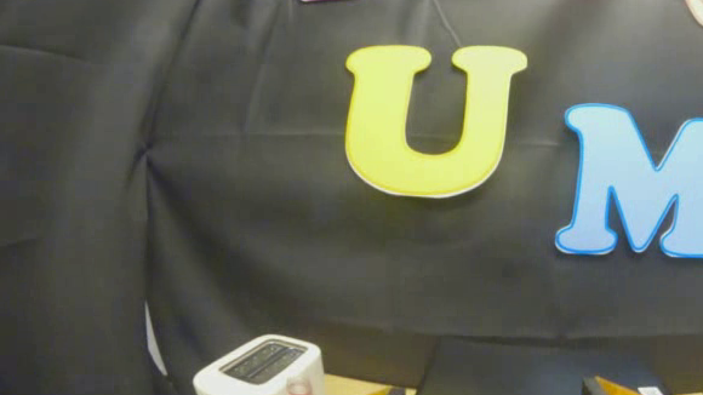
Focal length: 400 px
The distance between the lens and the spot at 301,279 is 79.9 cm.
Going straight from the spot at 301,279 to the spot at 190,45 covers 73.7 cm.
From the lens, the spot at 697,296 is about 50.5 cm away.
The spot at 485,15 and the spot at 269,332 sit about 91.2 cm from each other.
